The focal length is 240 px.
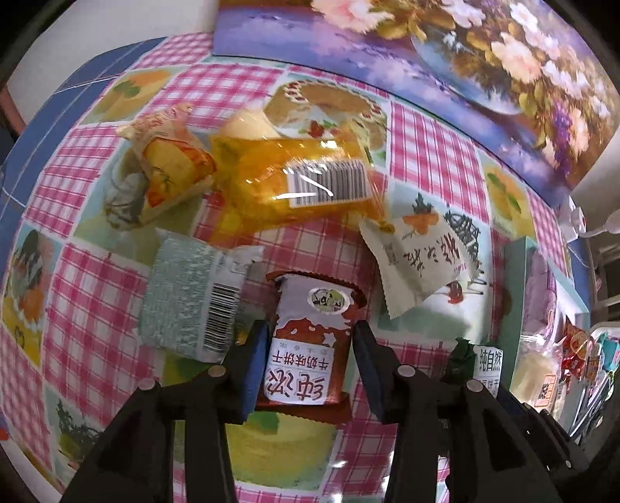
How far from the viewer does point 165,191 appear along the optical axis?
0.375 feet

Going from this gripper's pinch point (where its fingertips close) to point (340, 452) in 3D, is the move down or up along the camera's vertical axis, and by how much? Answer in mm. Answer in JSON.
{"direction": "down", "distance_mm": 84}

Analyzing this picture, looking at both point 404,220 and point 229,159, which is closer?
point 229,159

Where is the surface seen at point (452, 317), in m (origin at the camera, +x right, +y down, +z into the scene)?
(0.108, 0.039, 0.152)

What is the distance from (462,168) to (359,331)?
21.5cm

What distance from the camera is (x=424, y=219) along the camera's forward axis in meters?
0.145

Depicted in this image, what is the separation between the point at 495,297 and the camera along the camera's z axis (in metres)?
0.165

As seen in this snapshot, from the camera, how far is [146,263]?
0.127 metres

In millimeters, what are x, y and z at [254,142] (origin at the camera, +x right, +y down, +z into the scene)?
(-27, -60, 103)

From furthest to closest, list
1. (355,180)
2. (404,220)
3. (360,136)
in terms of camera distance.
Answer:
(360,136) > (404,220) > (355,180)

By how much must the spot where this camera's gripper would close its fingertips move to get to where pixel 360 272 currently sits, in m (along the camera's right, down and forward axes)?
(0.033, -0.031, 0.018)

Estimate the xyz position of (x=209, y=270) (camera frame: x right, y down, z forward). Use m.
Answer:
(-0.048, 0.002, 0.108)

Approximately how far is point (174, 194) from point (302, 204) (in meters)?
0.076

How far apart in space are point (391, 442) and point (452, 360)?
0.231 feet

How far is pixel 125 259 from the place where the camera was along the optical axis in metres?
0.125

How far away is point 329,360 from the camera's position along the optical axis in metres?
0.103

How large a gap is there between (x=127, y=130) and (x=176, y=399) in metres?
0.179

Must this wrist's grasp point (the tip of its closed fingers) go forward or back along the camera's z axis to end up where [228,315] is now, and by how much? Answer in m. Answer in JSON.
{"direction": "back", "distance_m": 0.025}

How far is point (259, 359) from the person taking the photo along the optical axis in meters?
0.090

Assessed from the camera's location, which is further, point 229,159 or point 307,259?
point 307,259

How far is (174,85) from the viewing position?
0.564 ft

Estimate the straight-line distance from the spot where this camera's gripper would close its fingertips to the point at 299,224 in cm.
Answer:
6.5

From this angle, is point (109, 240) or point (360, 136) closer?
point (109, 240)

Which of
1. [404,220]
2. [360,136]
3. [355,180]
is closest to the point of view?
[355,180]

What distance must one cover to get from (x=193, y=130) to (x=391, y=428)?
271 millimetres

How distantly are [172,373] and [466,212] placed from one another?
0.262 metres

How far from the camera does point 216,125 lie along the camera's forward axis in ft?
0.532
